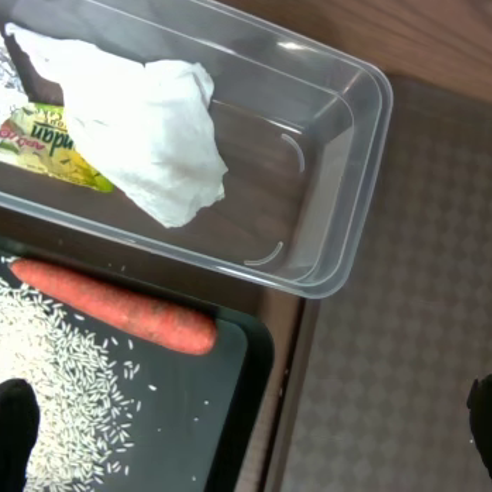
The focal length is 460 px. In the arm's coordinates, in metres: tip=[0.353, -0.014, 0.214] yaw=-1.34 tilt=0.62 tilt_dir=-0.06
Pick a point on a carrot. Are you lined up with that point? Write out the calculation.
Carrot: pixel (165, 323)
Where the gripper would land if lowered straight down: (191, 333)
Offset right in the image ≈ -0.016 m
Offset up in the image ≈ 0.006 m
Image right, in the arm's axes = (cos(yaw), sin(yaw)) = (cos(-1.34), sin(-1.34)) = (0.229, -0.973)
Image up, in the arm's axes = (-sin(yaw), cos(yaw)) = (0.973, 0.229)
Move = offset right × image right + offset up × image up = -0.016 × (0.229, -0.973) + 0.006 × (0.973, 0.229) = (0.002, 0.017) m
Target = tip + move = (0.353, -0.014) + (0.002, 0.017) = (0.355, 0.003) m
Distance to move = √(0.002² + 0.017²) = 0.017 m
Lined up (within 0.02 m)? 0.017 < 0.02, so yes
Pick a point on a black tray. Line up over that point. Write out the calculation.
Black tray: pixel (178, 463)
Where the gripper would land if lowered straight down: (191, 333)
Offset right in the image ≈ -0.005 m
Offset up in the image ≈ -0.087 m
Image right, in the arm's axes = (cos(yaw), sin(yaw)) = (cos(-1.34), sin(-1.34)) = (0.229, -0.973)
Image up, in the arm's axes = (-sin(yaw), cos(yaw)) = (0.973, 0.229)
Move = offset right × image right + offset up × image up = -0.005 × (0.229, -0.973) + (-0.087) × (0.973, 0.229) = (-0.086, -0.015) m
Target = tip + move = (0.353, -0.014) + (-0.086, -0.015) = (0.267, -0.029) m
Distance to move = √((-0.086)² + (-0.015)²) = 0.087 m
Lined up already (within 0.02 m)? 0.087 ≥ 0.02, so no
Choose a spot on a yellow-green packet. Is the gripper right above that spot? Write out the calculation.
Yellow-green packet: pixel (34, 147)
Where the gripper would land if lowered straight down: (191, 333)
Offset right in the image ≈ -0.102 m
Offset up in the image ≈ 0.115 m
Image right, in the arm's axes = (cos(yaw), sin(yaw)) = (cos(-1.34), sin(-1.34)) = (0.229, -0.973)
Image up, in the arm's axes = (-sin(yaw), cos(yaw)) = (0.973, 0.229)
Move = offset right × image right + offset up × image up = -0.102 × (0.229, -0.973) + 0.115 × (0.973, 0.229) = (0.089, 0.126) m
Target = tip + move = (0.353, -0.014) + (0.089, 0.126) = (0.442, 0.112) m
Distance to move = √(0.089² + 0.126²) = 0.154 m
Lined up (within 0.02 m)? 0.154 ≥ 0.02, so no
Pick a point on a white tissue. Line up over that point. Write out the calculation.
White tissue: pixel (141, 130)
Where the gripper would land if lowered straight down: (191, 333)
Offset right in the image ≈ -0.036 m
Offset up in the image ≈ 0.127 m
Image right, in the arm's axes = (cos(yaw), sin(yaw)) = (cos(-1.34), sin(-1.34)) = (0.229, -0.973)
Image up, in the arm's axes = (-sin(yaw), cos(yaw)) = (0.973, 0.229)
Move = offset right × image right + offset up × image up = -0.036 × (0.229, -0.973) + 0.127 × (0.973, 0.229) = (0.115, 0.064) m
Target = tip + move = (0.353, -0.014) + (0.115, 0.064) = (0.468, 0.050) m
Distance to move = √(0.115² + 0.064²) = 0.132 m
Lined up already (within 0.02 m)? 0.132 ≥ 0.02, so no
